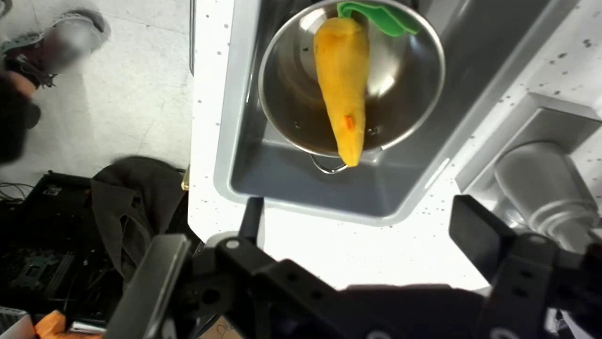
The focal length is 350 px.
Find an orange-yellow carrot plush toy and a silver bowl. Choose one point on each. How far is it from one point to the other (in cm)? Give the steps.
Orange-yellow carrot plush toy: pixel (342, 80), depth ≈ 24.3 cm
Silver bowl: pixel (291, 94), depth ≈ 28.4 cm
Gap across the image ≈ 3.7 cm
Depth gap = 28.4 − 24.3 = 4.1 cm
Straight-line distance = √(gap across the image² + depth gap²) = √(3.7² + 4.1²) = 5.5 cm
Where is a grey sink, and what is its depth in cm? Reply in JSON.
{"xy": [301, 176], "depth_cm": 34.6}
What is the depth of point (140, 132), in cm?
99.5
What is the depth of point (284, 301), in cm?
8.6
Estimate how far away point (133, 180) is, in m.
1.000
